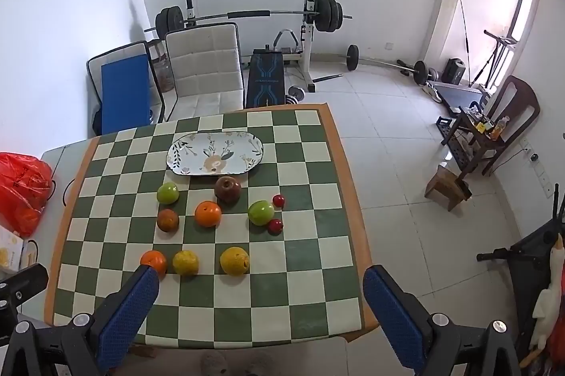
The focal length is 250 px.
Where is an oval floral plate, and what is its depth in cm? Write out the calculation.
Location: (215, 154)
Edge pixels: (166, 155), (263, 152)
Size in the image = √((263 − 166)² + (155 − 152)²) = 97 px
Real size ≈ 28.3 cm
Distance from the camera = focal length × real size / size in the image = 250 × 28.3 / 97 = 72.9 cm
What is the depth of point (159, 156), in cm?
71.3
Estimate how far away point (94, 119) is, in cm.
118.6
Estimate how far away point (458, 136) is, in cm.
173.2
